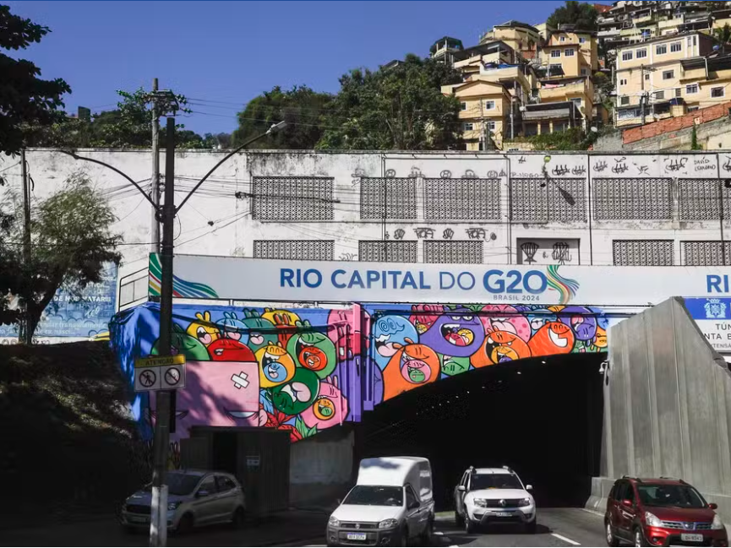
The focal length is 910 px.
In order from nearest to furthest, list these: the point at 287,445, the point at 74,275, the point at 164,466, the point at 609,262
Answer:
1. the point at 164,466
2. the point at 287,445
3. the point at 74,275
4. the point at 609,262

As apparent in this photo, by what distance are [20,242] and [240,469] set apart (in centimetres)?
1597

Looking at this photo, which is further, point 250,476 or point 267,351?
point 267,351

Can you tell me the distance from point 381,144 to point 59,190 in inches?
1161

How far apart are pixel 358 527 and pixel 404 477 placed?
11.4 ft

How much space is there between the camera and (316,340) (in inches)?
1233

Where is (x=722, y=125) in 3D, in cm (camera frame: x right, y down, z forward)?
(2658, -1109, 6830)

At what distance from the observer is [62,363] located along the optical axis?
2920 cm

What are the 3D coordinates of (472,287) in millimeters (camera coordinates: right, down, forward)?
(3833, 483, 32617)

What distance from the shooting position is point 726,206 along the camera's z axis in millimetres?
48417

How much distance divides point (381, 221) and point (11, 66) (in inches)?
1194

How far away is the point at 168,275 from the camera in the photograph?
18.3 meters

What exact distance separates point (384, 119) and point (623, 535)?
174ft

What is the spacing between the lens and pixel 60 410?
86.5 ft

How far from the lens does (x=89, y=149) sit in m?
46.4

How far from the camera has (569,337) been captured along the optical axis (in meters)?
32.6

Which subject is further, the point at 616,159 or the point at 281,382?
the point at 616,159

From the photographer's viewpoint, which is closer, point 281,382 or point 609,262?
point 281,382

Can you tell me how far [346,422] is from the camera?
3160 cm

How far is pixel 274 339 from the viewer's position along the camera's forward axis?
3090cm

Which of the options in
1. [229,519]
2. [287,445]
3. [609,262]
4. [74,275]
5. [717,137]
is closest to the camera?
[229,519]

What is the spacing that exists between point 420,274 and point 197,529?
46.9 feet

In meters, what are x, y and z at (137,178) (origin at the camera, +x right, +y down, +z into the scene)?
(-11.72, -4.91, 46.69)
